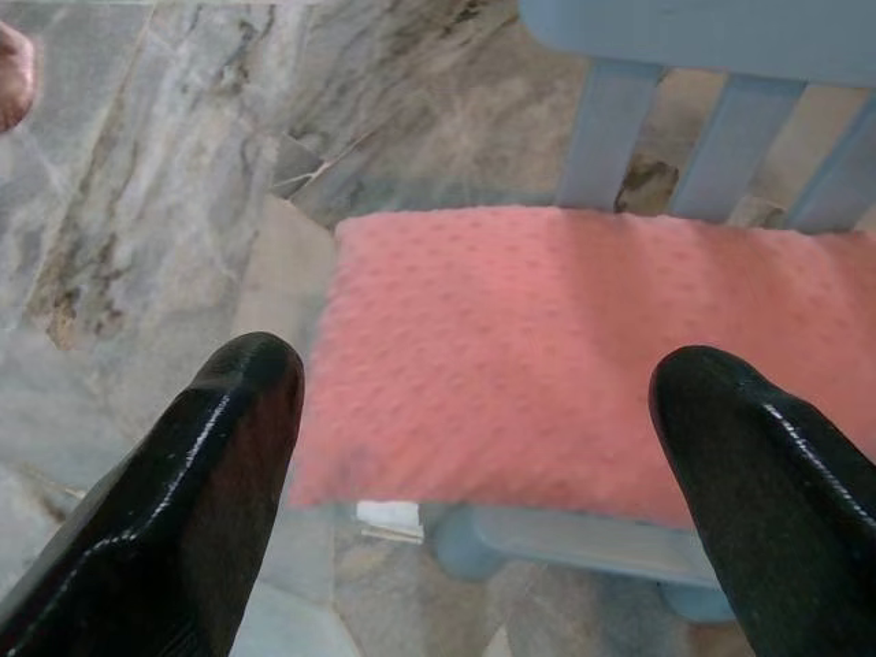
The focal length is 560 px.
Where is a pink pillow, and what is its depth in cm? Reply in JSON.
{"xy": [494, 338], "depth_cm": 35.9}
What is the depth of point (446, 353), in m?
0.363
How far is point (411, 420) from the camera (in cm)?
35.8
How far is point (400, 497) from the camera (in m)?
0.361
